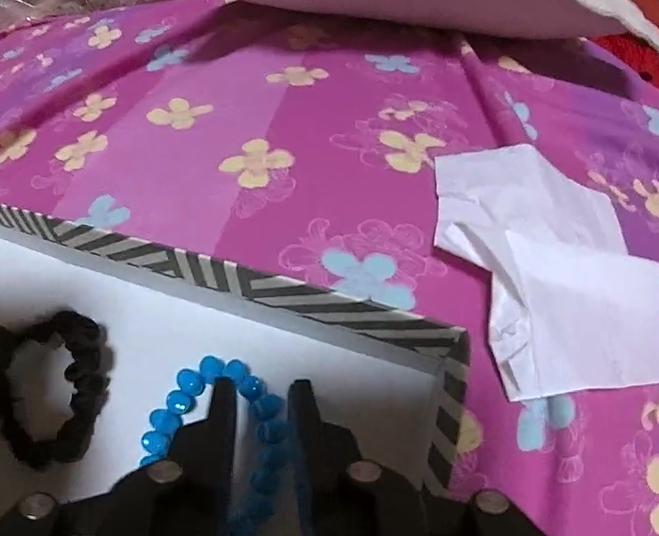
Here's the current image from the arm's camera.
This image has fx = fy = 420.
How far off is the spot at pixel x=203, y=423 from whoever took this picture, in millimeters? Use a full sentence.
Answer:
Measured from the camera, the spot at pixel x=203, y=423 is 95 mm away.
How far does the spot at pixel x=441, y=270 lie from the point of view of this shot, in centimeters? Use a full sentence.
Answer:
The spot at pixel x=441, y=270 is at a depth of 19.1 cm.
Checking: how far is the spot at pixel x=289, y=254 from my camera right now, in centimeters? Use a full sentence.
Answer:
Along the camera's viewing axis, the spot at pixel x=289, y=254 is 19.5 cm out.
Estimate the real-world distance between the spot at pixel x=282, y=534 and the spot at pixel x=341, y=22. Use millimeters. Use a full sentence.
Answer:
The spot at pixel x=282, y=534 and the spot at pixel x=341, y=22 sit about 397 mm from each other.
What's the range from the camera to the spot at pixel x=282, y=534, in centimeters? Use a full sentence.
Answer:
From the viewpoint of this photo, the spot at pixel x=282, y=534 is 12.1 cm away.
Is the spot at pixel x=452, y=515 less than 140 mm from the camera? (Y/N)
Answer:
Y
